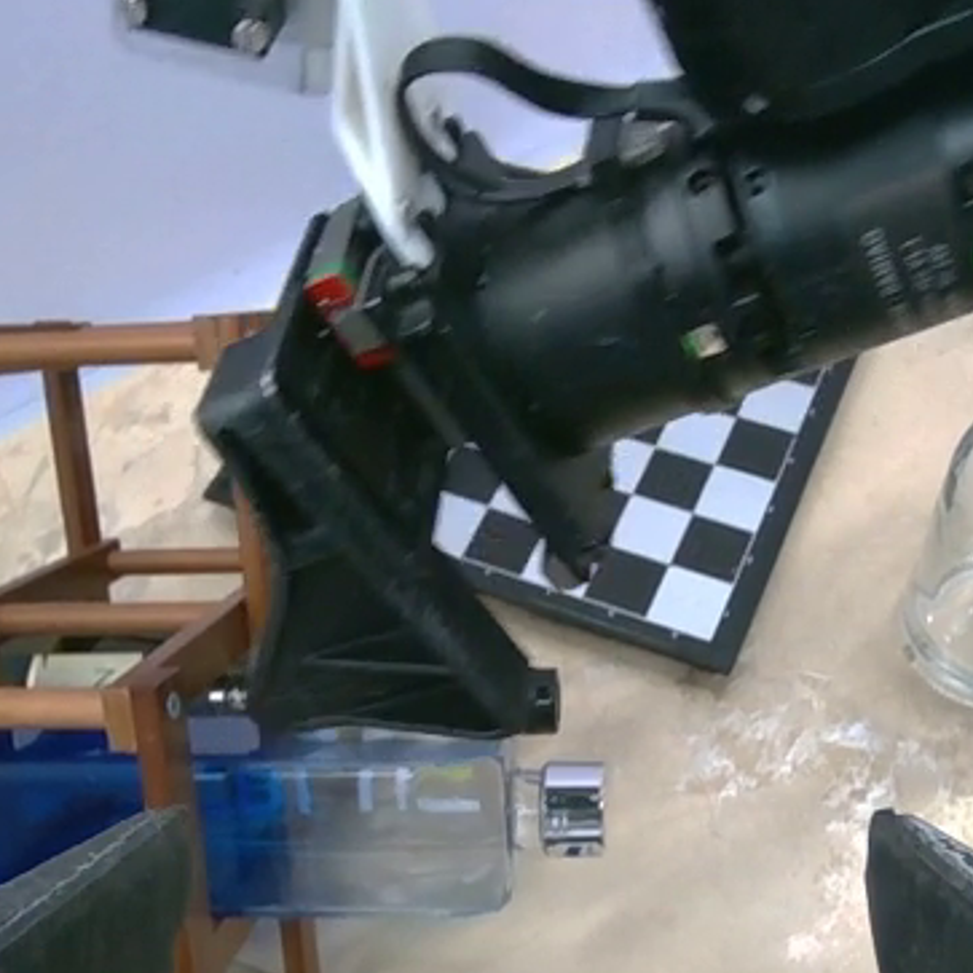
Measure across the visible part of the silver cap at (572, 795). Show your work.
True size: about 3.3 cm
Opposite edges: (572, 762), (572, 856)
Size in the image = 856 - 762 = 94 px
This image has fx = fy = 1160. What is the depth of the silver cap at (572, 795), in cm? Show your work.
Depth = focal length * true size / size in the image = 1160 * 3.3 / 94 = 40.7 cm
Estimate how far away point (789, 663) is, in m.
0.603
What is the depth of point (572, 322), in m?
0.222
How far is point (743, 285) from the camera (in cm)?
21.5
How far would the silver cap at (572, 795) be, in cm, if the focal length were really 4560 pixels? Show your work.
Depth = focal length * true size / size in the image = 4560 * 3.3 / 94 = 160.1 cm
